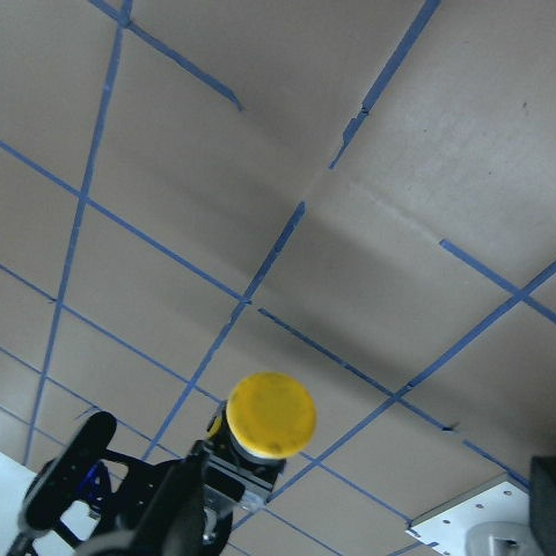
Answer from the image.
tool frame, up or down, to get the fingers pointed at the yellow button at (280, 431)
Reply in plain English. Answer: In the gripper's frame, the vertical direction toward the yellow button at (280, 431) is down.
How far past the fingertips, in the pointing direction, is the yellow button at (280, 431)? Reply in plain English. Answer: The approach-axis offset between the TCP and the yellow button at (280, 431) is 10.2 in.
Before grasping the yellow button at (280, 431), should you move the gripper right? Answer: no
